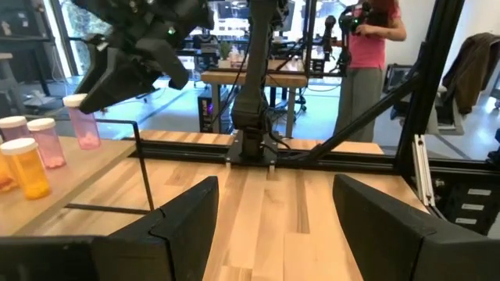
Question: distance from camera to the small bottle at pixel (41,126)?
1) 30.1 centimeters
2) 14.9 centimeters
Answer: 1

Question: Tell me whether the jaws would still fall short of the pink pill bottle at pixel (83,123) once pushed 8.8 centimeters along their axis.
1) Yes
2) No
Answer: 1

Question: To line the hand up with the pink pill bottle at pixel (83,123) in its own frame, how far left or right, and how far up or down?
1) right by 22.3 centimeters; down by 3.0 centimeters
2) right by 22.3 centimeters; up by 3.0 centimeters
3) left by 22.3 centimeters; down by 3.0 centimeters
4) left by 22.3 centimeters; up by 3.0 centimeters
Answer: 3

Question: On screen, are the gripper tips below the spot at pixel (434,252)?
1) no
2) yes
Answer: 1

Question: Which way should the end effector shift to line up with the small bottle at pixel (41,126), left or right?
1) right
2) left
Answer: 2

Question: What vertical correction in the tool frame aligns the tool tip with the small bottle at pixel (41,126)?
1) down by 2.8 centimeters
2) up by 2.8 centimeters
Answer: 1

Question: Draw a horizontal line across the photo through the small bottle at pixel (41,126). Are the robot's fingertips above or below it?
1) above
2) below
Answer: 2

